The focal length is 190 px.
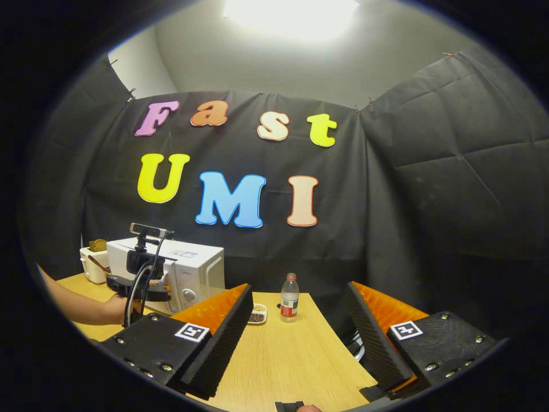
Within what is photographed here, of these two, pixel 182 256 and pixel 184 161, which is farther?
pixel 184 161

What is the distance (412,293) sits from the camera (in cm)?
47.0

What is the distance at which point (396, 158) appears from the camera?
2.088 feet

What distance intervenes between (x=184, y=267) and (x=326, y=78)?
206.8 centimetres

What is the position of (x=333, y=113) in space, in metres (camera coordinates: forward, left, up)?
(1.041, -0.374, 0.708)

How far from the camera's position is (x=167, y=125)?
2.971ft

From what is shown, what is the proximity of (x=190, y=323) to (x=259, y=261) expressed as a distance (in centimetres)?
82.5

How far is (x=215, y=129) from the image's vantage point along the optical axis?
0.94 meters

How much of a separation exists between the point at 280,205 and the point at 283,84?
1.35 metres

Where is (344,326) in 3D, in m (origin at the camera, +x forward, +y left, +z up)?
(0.827, -0.395, -0.832)

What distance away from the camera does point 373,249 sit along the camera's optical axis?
0.71 m

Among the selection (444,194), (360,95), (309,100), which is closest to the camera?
(444,194)

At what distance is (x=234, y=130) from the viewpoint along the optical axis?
95.5cm

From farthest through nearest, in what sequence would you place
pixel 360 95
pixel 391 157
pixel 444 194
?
pixel 360 95
pixel 391 157
pixel 444 194

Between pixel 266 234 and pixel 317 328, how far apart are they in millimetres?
547

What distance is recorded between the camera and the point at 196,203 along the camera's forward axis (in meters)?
0.88

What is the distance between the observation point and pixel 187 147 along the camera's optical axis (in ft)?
2.99

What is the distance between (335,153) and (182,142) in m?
0.90

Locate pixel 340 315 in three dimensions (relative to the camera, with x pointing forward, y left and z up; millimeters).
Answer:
(839, -360, -720)

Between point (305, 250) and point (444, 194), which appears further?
point (305, 250)

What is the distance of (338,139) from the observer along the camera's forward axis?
1008 millimetres

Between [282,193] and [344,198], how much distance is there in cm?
34.0

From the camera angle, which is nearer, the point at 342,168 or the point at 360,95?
the point at 342,168
